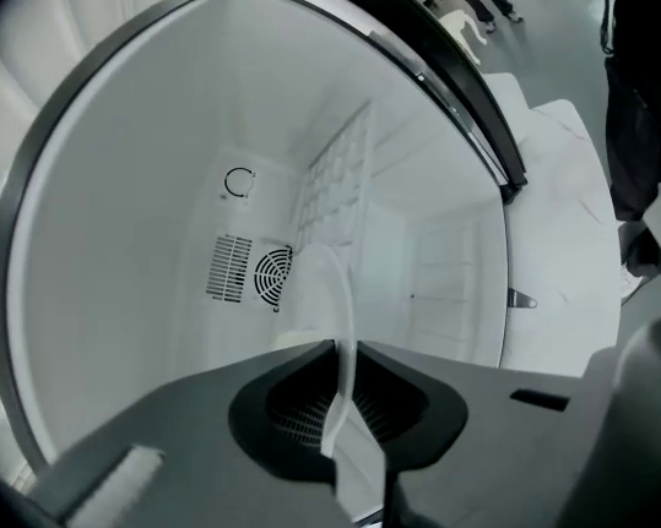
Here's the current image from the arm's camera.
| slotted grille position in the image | (x=229, y=266) |
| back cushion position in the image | Back cushion not found. |
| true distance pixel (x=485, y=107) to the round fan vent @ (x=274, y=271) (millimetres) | 328 |
